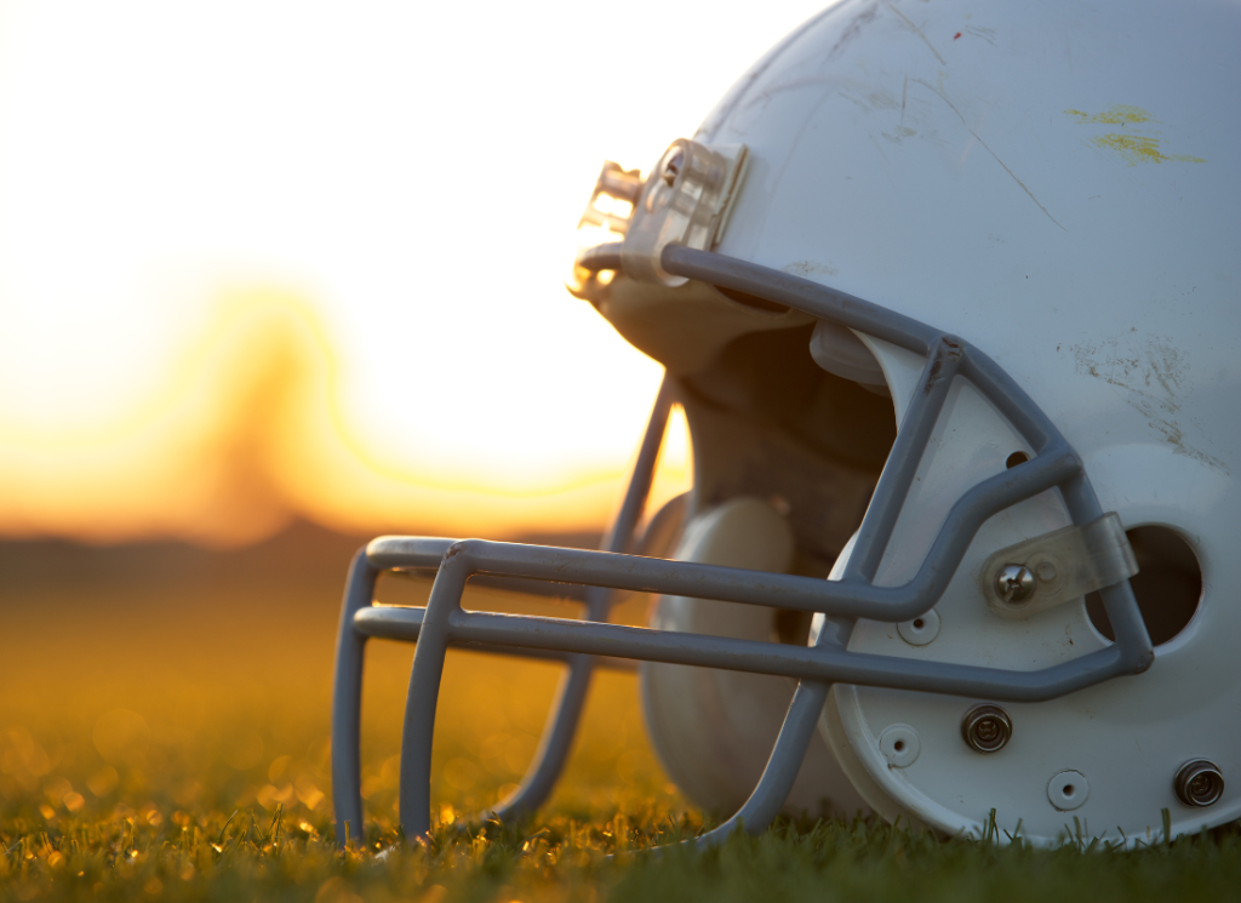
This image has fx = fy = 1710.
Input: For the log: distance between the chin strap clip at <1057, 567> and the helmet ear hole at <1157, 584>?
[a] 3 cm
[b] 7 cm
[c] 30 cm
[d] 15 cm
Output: b
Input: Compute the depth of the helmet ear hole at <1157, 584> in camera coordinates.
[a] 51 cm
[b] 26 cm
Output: a
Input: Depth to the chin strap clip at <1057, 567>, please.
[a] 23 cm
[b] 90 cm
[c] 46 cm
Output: c
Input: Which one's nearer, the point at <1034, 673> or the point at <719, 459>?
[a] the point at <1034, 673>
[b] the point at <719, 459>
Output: a
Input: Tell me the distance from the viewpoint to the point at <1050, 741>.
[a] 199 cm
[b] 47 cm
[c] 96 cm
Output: b
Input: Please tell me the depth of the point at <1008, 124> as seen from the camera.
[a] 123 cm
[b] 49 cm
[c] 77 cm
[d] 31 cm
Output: b
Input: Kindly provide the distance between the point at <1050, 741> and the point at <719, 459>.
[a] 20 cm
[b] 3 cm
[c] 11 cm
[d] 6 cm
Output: a
